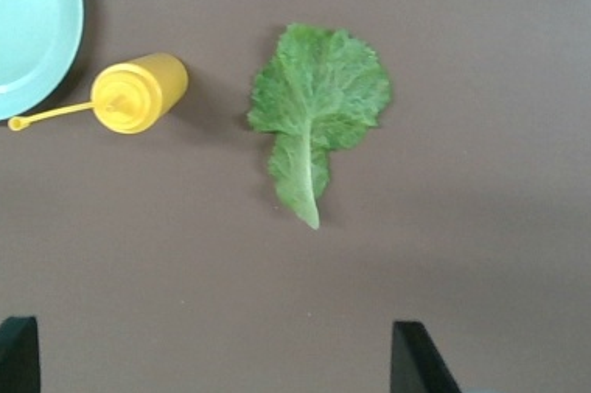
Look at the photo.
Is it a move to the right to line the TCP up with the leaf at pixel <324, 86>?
Yes
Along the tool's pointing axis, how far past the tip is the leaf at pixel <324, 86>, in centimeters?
Approximately 36.0cm
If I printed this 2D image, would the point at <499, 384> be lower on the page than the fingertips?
Yes
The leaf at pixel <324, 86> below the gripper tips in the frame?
No
